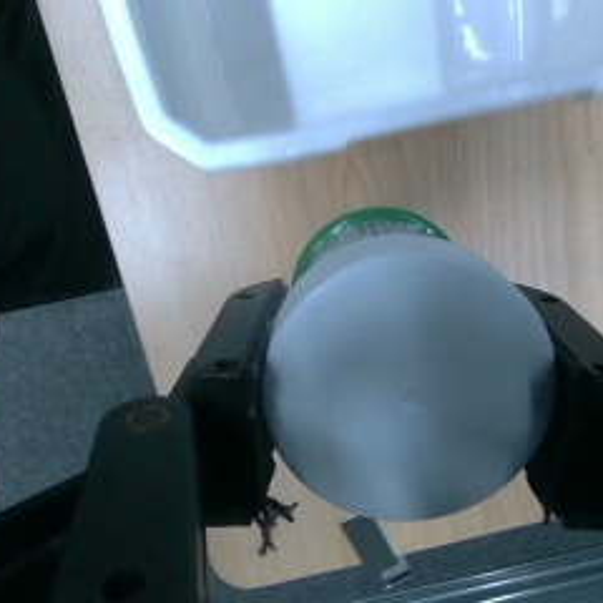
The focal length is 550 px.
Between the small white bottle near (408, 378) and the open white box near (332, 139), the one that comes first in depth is the small white bottle.
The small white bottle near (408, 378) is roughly 4 centimetres across.
